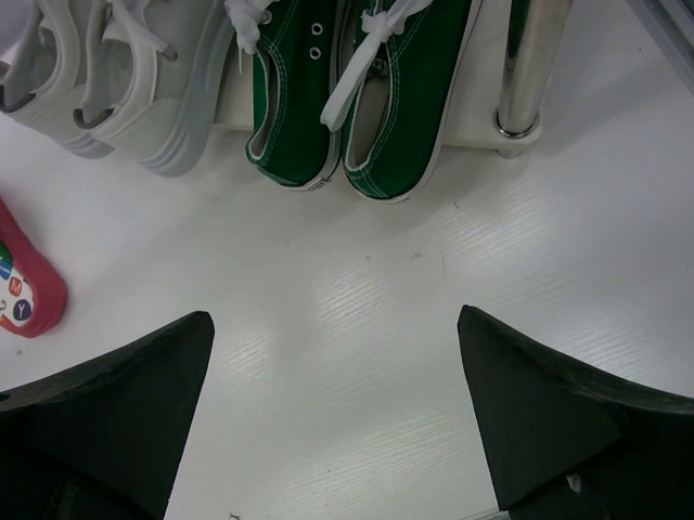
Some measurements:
Input: Please say if the white sneaker at <155, 51> is on the left or right of the tool.
Output: Left
Input: how much to nudge the hand left or right for the green sneaker at <392, 96>
Measure in centimetres.
Output: 3.4 cm to the right
Input: How far away along the pointing direction is the green sneaker at <392, 96> from the gripper fingertips? Measure in centimetres.
Output: About 17.7 cm
Input: What distance along the pointing axis separates the jaws from the white sneaker at <155, 51>? Measure in centimetres.
Output: About 23.2 cm
